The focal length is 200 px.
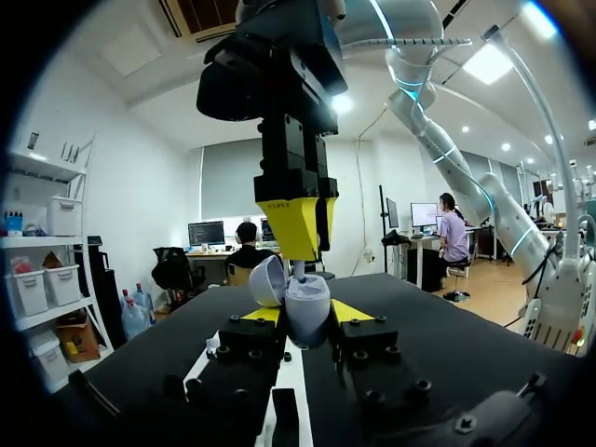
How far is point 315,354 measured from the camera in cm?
25.3

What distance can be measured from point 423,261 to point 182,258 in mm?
2807

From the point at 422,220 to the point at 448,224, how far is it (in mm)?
753

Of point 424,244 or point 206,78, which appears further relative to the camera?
point 424,244

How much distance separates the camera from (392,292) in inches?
18.92

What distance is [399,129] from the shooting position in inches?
103.64

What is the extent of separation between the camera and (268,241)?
2.727 meters

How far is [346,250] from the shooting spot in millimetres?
2961

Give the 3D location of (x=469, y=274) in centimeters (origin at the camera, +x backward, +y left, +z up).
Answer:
(-217.3, -249.7, -72.2)

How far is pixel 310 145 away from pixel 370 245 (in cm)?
304.3

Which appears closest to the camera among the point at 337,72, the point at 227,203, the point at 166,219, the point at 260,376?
the point at 260,376

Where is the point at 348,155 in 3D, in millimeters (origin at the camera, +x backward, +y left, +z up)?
(-3019, -684, 1167)

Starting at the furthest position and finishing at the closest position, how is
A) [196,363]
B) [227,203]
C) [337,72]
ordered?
[227,203], [196,363], [337,72]

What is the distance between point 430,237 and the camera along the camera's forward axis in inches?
82.38

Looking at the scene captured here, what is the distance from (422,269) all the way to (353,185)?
5.397ft

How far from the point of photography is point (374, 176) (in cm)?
302.8

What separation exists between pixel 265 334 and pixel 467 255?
7.754 feet

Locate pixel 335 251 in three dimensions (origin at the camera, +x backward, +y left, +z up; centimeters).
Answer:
(-295.2, -43.8, -37.6)

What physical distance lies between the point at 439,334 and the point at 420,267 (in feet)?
7.306

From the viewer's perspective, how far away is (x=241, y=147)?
291.2cm

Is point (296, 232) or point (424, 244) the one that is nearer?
point (296, 232)

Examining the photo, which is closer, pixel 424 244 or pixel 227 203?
pixel 424 244

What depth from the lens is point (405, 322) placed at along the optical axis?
30.8 centimetres
